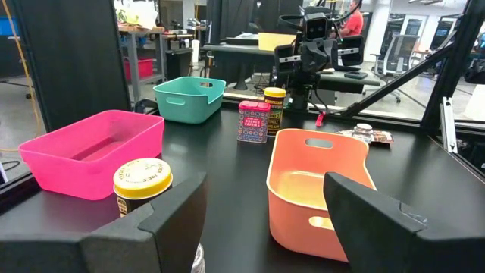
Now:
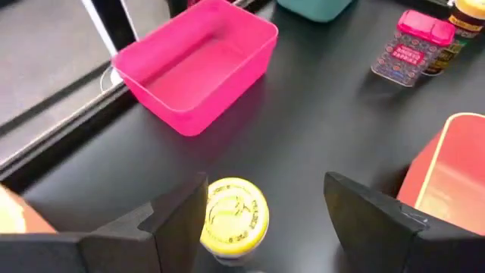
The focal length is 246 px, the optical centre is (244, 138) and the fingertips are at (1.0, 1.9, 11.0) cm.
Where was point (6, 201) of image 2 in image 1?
out of view
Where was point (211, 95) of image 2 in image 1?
[117, 153]
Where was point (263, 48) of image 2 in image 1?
[154, 127]
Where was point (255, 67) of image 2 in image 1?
[152, 141]
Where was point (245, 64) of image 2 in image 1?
[143, 135]
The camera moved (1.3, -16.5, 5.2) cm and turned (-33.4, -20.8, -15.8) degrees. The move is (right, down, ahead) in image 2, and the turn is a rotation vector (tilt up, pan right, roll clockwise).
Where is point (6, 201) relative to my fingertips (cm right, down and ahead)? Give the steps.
Same point in image 1: out of view, so can't triangulate
Estimated depth: about 18.7 cm
Right of the camera: about -18.3 cm
Down from the camera: about 4.8 cm
Offset = (right, down, depth) - fingertips = (-18.3, 4.8, 18.7) - (1.0, 1.9, 11.0) = (-19.3, 2.9, 7.7) cm
Between the fingers? no
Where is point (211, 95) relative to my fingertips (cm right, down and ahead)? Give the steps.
Same point in image 1: (117, 153)
Lens distortion: small
Corrected for the turn = (117, 153) rotated by (33.4, 20.8, 15.8) degrees = (227, -23)
Parallax in y = -23 - 95 = -118 px
Pixels from centre = -23 - 138 = -161 px
Depth = (focal length * move down - pixels from centre * move ahead) / parallax = (246 * (-16.5) - (-161) * 5.2) / (-118) = (-4059 - (-837.2)) / (-118) = -3221.8 / (-118) = 27.3 cm
Right of the camera = (x - centre x) * depth / focal length = (211 - 244) * 27.3 / 246 = -3.7 cm
Down from the camera = (y - centre y) * depth / focal length = (95 - 138) * 27.3 / 246 = -4.8 cm
Offset = (right, down, depth) - fingertips = (-3.7, -4.8, 27.3) - (1.0, 1.9, 11.0) = (-4.7, -6.7, 16.3) cm
Between the fingers? no
